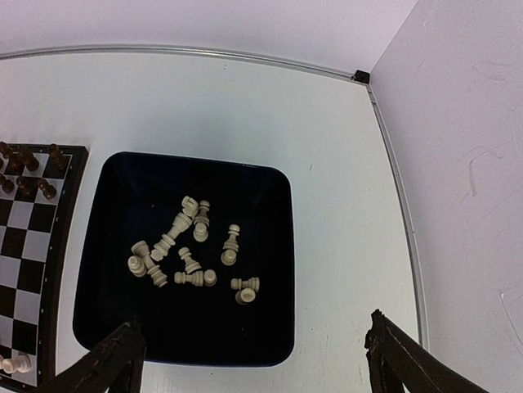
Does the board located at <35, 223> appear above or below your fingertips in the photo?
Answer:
The board located at <35, 223> appears above the fingertips in the photo.
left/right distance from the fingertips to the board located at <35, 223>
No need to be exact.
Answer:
The TCP must translate sideways to align with the board located at <35, 223>, by 9 inches to the left.
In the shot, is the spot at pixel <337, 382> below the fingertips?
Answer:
Yes.
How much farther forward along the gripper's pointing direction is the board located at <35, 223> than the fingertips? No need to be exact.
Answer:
The fingertips would come level with the board located at <35, 223> after a forward move of 6 inches.
